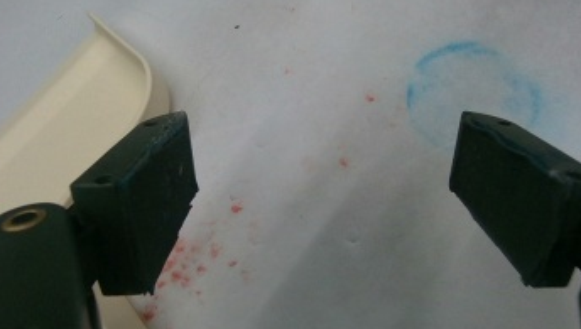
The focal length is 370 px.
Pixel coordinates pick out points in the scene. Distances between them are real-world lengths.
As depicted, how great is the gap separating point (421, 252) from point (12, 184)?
19.7cm

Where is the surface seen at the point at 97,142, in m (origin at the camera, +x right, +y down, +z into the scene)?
(-0.094, -0.011, 0.182)

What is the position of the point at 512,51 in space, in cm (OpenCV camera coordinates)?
(8.5, -4.3, 13.5)

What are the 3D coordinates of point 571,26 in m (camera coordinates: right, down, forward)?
(0.106, -0.052, 0.132)

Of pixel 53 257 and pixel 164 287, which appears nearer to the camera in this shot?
pixel 53 257

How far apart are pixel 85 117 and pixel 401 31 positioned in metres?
0.162

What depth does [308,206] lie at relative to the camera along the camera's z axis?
0.448 ft

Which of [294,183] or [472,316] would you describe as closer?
[472,316]

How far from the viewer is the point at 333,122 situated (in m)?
0.147

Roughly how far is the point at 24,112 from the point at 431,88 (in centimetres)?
21.5

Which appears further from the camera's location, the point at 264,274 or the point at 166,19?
the point at 166,19

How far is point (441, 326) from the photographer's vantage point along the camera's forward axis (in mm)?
108

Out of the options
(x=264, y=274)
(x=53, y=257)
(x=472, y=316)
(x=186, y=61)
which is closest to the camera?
(x=53, y=257)

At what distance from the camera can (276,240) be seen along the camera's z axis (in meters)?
0.135

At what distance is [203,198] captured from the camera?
152 millimetres

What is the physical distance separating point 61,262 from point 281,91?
0.382 ft

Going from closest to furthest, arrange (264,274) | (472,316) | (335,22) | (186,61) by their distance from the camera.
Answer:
(472,316) < (264,274) < (335,22) < (186,61)

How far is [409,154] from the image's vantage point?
0.434 ft

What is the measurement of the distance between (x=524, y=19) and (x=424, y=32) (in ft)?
0.123

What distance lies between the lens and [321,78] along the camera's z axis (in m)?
0.158

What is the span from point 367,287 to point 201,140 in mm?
94

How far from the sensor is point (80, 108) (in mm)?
197

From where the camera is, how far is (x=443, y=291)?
112 millimetres
